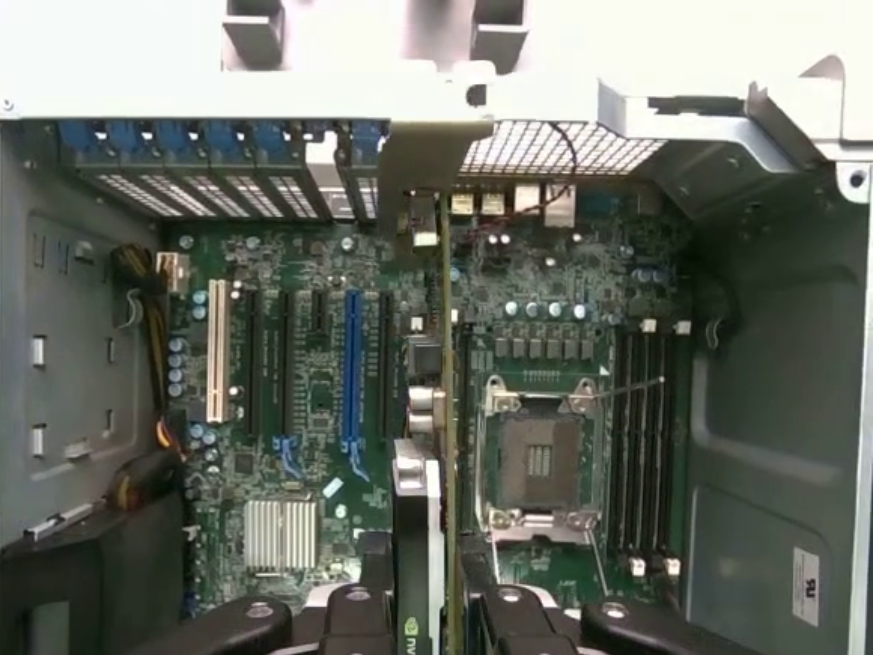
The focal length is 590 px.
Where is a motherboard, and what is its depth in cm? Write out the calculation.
Pixel: (303, 322)
Edge pixels: (185, 414), (686, 391)
Size in pixels = sqrt((686 - 185)**2 + (414 - 391)**2) = 502 px
Actual size ~ 30.8 cm
Depth = focal length * actual size / size in pixels = 590 * 30.8 / 502 = 36.2 cm
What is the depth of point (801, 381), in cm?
26.1
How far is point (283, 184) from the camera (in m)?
0.287
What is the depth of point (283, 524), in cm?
36.6
